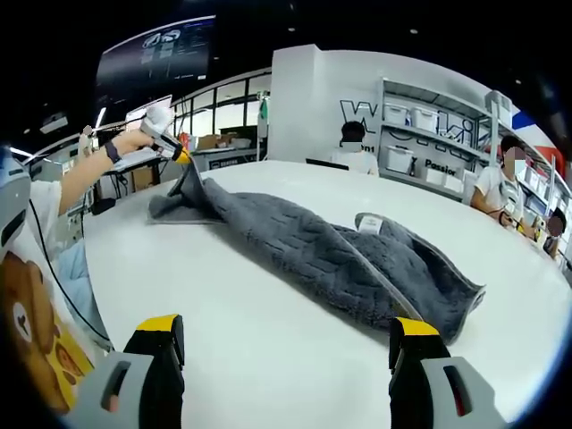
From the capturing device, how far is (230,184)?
2.036 feet

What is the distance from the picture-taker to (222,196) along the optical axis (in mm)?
311

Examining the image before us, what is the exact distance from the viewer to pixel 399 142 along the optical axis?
7.210ft

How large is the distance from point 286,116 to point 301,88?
0.630 meters

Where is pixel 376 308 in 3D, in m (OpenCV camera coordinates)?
(0.082, 0.073, 0.148)

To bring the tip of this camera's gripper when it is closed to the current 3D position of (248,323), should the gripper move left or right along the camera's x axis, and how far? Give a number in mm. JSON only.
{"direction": "left", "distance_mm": 49}

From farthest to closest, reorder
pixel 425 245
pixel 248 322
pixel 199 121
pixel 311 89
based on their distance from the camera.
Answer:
pixel 199 121 → pixel 311 89 → pixel 425 245 → pixel 248 322

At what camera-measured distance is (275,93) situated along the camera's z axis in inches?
115.65

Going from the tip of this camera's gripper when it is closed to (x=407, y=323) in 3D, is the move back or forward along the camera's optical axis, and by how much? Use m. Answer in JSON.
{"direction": "back", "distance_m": 0.047}

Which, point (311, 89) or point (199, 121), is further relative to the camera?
point (199, 121)

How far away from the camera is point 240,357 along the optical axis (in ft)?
0.412

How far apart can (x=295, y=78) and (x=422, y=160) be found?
2625 millimetres

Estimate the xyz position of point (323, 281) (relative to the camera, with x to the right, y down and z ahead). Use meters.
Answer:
(0.038, 0.055, 0.190)

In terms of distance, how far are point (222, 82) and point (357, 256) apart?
203.61 inches

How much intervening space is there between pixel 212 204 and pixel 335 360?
0.963 feet

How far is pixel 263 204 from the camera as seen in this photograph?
30.2 cm

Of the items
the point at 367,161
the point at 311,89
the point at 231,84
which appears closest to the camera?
the point at 367,161

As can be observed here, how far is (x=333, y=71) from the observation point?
2.419 m

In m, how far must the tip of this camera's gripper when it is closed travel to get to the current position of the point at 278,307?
0.061

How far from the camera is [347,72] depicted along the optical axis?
2.349 meters

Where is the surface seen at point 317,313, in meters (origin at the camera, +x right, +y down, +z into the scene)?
(0.030, 0.085, 0.175)

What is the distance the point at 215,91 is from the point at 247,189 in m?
4.980

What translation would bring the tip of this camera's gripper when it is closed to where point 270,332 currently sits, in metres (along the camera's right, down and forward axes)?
(-0.027, 0.038, 0.025)

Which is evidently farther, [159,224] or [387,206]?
[387,206]

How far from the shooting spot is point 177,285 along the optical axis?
0.191 metres

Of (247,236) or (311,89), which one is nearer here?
(247,236)

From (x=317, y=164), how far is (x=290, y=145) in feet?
7.507
